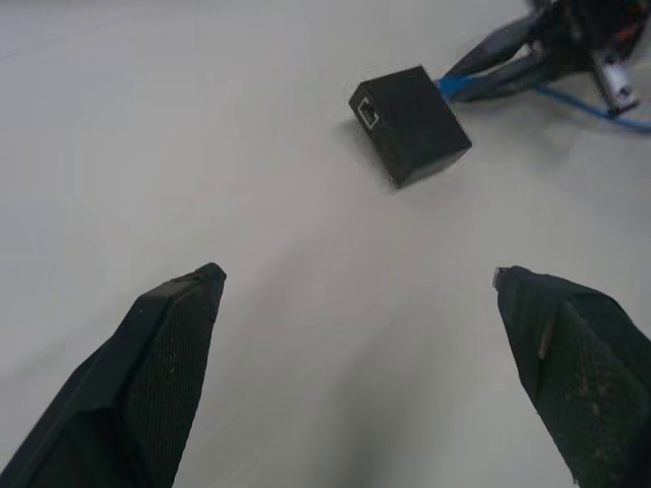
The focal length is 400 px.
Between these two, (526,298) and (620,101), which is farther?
(620,101)

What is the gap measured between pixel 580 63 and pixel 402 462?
24.2 cm

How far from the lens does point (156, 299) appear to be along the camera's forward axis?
75 mm

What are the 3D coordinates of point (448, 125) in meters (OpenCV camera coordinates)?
(0.068, -0.067, 0.223)

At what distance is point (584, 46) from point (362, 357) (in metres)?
0.216

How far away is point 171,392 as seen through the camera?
0.233 ft

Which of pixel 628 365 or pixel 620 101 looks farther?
pixel 620 101

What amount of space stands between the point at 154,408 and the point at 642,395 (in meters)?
0.073

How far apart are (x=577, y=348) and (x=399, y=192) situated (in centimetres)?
16.6

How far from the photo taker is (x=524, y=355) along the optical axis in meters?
0.086

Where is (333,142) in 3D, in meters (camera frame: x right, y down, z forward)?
(0.004, -0.061, 0.237)

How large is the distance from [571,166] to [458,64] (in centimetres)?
10.5

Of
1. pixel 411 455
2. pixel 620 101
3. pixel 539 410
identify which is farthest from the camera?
pixel 620 101

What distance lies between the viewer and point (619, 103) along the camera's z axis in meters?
0.221

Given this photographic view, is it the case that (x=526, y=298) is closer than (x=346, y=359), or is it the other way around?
(x=526, y=298)

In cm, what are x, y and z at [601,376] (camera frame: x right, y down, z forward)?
(4.4, 2.1, 6.3)

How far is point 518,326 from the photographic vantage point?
0.089 metres

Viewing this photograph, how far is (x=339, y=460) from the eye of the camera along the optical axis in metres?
0.147

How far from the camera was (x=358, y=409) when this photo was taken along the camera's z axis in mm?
158

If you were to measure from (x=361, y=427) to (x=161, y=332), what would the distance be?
112 millimetres

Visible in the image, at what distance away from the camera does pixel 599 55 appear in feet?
0.729

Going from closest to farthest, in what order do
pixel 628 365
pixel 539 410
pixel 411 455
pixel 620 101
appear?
1. pixel 628 365
2. pixel 539 410
3. pixel 411 455
4. pixel 620 101

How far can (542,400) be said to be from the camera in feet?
0.259
